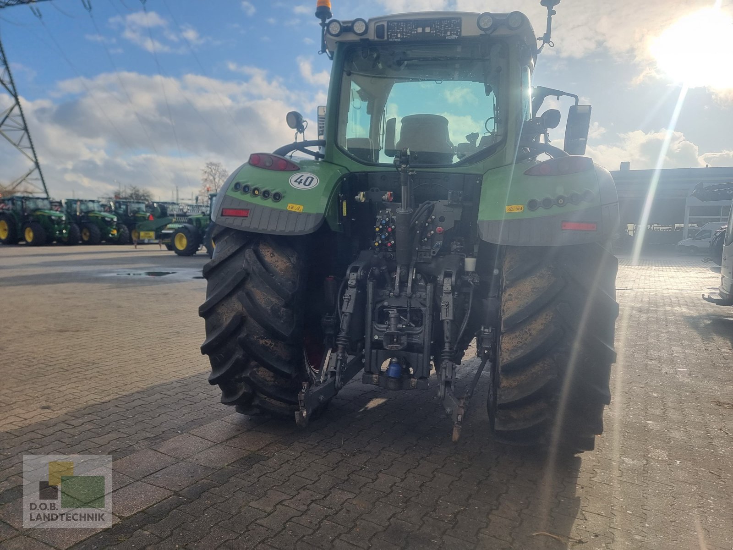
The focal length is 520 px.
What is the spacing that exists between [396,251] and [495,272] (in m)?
0.68

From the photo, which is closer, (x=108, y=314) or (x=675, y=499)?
(x=675, y=499)

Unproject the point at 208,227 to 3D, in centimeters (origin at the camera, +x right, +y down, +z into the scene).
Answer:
(-606, -183, 2005)

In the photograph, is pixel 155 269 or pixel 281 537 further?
pixel 155 269

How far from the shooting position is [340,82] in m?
4.09

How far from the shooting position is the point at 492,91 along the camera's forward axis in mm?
3896

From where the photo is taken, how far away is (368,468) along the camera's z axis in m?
3.25

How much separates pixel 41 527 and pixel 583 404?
115 inches

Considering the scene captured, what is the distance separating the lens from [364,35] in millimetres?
3826

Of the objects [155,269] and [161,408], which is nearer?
[161,408]

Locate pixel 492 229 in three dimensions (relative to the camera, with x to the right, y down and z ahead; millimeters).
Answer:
(765, -276, 3176)

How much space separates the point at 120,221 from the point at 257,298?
1162 inches

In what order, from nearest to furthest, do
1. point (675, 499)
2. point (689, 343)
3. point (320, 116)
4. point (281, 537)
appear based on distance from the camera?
1. point (281, 537)
2. point (675, 499)
3. point (320, 116)
4. point (689, 343)

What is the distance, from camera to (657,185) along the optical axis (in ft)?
120

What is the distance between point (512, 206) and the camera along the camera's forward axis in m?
3.17

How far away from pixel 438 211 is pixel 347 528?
209 cm

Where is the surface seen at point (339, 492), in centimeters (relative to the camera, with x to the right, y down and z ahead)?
(-15, 122, 294)

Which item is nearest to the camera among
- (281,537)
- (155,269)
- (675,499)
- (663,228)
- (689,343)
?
(281,537)

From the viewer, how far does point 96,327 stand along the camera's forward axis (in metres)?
7.36

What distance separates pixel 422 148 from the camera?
3918 millimetres

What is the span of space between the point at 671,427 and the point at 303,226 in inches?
130

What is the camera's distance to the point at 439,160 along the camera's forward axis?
3885 mm

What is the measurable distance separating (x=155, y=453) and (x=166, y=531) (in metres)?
0.99
